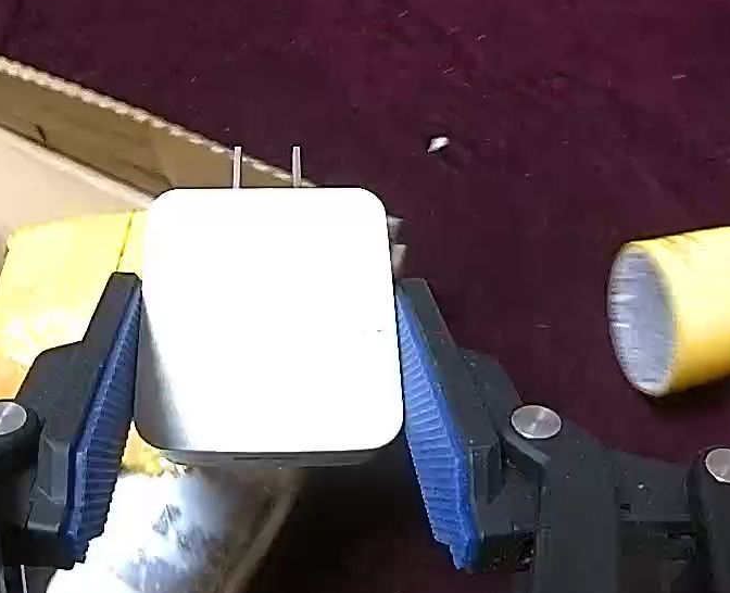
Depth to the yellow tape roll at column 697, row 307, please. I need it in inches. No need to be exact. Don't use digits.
Six inches.

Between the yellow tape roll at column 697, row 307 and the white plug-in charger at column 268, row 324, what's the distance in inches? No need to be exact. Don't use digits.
Four inches.

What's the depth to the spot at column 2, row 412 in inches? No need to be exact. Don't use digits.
Three inches.

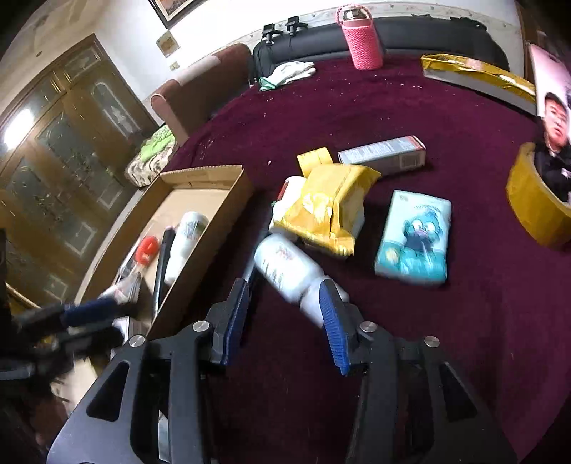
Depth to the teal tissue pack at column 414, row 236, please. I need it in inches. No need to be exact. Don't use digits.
Six inches.

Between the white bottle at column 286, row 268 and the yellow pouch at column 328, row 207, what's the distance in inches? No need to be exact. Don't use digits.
Two inches.

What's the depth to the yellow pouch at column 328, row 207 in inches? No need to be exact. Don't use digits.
Six inches.

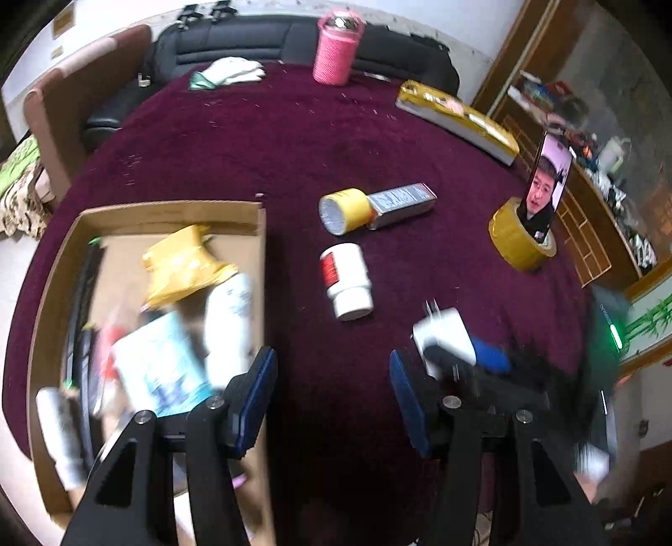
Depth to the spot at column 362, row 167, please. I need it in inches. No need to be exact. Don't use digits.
Thirteen inches.

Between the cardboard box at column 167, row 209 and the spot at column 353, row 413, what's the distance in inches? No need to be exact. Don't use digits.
Nine inches.

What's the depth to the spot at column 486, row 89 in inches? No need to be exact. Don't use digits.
Forty-three inches.

